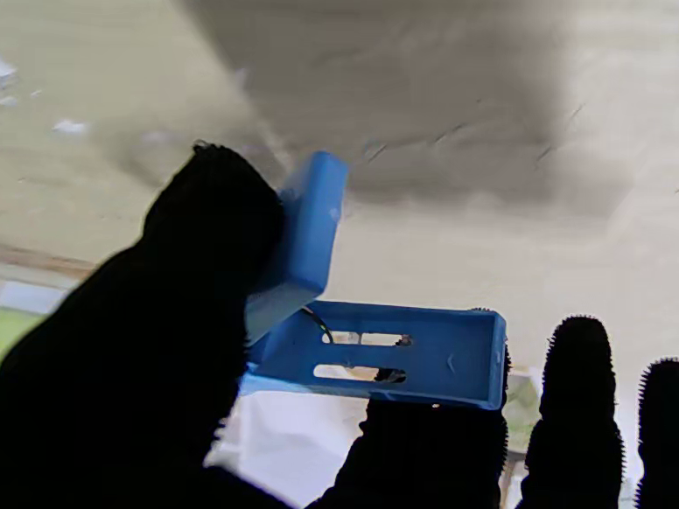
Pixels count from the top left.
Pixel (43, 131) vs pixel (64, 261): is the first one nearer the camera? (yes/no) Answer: yes
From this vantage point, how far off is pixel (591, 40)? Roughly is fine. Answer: about 4 inches
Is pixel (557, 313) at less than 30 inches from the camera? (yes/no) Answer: yes
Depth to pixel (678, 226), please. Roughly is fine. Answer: about 6 inches
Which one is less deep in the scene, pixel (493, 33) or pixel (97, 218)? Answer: pixel (493, 33)
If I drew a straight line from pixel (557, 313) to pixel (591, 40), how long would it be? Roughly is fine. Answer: about 8 inches
